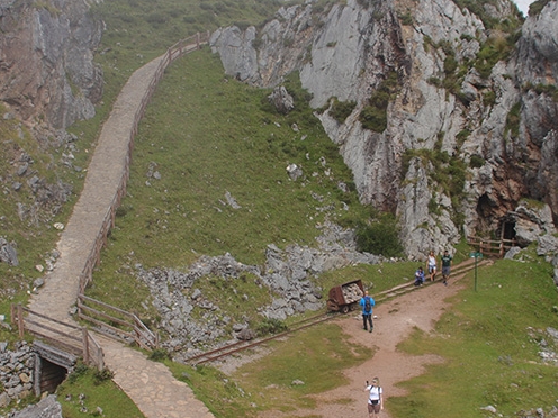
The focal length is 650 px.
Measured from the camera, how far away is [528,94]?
132 ft

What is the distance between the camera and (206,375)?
23245mm

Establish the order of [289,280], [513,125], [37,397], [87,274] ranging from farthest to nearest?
[513,125] → [289,280] → [87,274] → [37,397]

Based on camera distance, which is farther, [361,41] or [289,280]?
[361,41]

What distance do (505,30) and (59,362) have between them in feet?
123

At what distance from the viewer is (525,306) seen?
107ft

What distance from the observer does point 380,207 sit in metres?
42.7

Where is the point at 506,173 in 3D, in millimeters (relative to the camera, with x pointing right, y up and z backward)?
(14480, 2235, -41195)

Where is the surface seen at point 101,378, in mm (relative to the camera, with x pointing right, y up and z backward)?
(-5904, -5650, -21534)

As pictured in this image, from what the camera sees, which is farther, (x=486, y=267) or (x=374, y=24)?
(x=374, y=24)

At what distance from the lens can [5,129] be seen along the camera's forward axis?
118 feet

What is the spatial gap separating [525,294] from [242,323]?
14.9m

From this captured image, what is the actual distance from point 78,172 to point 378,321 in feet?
64.1

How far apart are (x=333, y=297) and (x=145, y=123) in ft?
66.8

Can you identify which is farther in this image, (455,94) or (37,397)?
(455,94)

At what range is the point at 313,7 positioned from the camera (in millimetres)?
56304

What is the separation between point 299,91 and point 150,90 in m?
11.6

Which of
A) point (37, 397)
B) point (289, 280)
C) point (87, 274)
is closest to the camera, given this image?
point (37, 397)

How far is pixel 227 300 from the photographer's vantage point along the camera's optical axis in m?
31.3

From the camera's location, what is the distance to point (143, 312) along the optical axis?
28.3 meters

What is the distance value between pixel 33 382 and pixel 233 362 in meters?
7.61

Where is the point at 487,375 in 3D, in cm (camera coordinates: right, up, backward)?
(805, -646, -2487)

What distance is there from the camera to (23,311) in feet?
82.1
